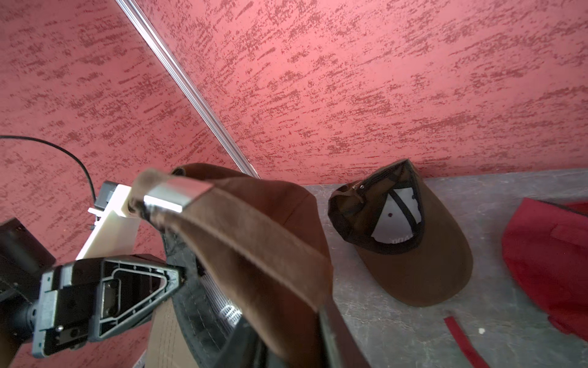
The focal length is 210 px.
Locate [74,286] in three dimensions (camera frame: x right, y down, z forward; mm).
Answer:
(-189, 87, 181)

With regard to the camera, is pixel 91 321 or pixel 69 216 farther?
pixel 69 216

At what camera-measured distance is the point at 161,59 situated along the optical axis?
2.133 feet

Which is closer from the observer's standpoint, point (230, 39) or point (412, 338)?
point (412, 338)

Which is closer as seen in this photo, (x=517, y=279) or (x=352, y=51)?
(x=517, y=279)

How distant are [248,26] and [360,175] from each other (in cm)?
44.4

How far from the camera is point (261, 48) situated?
480 mm

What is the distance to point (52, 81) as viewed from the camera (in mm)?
487

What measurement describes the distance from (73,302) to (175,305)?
0.086 m

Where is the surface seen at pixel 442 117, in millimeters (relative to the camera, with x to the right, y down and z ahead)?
(286, -110, 386)

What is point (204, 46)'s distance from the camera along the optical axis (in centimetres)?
56.3

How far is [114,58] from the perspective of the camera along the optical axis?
57.3 centimetres

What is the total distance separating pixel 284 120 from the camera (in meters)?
0.597

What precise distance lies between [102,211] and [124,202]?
0.027 meters

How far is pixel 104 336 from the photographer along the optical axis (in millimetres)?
179

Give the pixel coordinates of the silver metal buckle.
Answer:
(177, 197)

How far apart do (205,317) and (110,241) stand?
0.134 meters

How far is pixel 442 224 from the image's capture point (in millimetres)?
296
